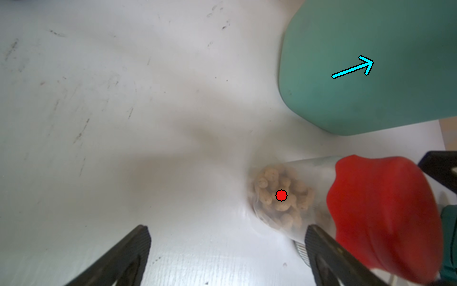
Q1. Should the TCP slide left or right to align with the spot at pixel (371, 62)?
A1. right

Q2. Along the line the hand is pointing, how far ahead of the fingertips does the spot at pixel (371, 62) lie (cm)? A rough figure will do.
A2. 10

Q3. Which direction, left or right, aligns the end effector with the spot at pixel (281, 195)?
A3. right

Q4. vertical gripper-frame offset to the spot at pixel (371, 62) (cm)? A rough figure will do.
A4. up by 8

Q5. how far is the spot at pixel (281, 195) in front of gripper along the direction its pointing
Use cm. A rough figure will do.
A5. 5

